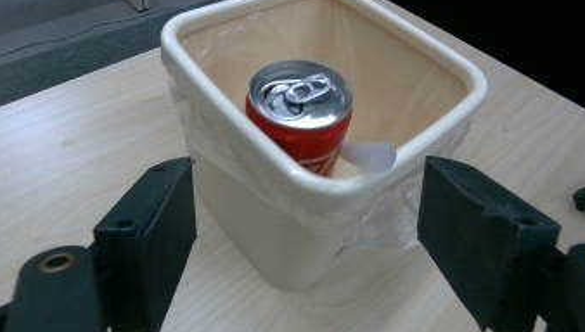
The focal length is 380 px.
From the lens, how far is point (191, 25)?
227 mm

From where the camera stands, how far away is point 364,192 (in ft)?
0.560

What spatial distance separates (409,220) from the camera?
0.229 metres

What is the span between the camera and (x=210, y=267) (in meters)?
0.287

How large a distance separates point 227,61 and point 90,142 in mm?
170

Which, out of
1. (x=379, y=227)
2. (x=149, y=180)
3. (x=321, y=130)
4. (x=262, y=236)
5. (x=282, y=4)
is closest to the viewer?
(x=149, y=180)

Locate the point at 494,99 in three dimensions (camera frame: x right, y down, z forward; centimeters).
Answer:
(24.5, -8.1, 46.1)

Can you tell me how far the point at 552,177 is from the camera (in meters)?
0.395

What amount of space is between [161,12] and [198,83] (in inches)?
64.33

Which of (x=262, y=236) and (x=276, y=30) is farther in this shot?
(x=276, y=30)

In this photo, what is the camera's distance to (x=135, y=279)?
0.225ft

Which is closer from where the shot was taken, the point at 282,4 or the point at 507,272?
the point at 507,272

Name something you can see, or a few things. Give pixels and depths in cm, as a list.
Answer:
- red can (300, 114): 18.5 cm
- cream square plastic bin (440, 66): 25.1 cm

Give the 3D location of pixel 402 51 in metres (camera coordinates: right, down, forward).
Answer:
(0.078, -0.082, 0.268)

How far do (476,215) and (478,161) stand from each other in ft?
1.165

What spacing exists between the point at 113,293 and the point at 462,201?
73 mm

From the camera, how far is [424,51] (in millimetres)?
254

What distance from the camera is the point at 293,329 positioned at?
0.268m
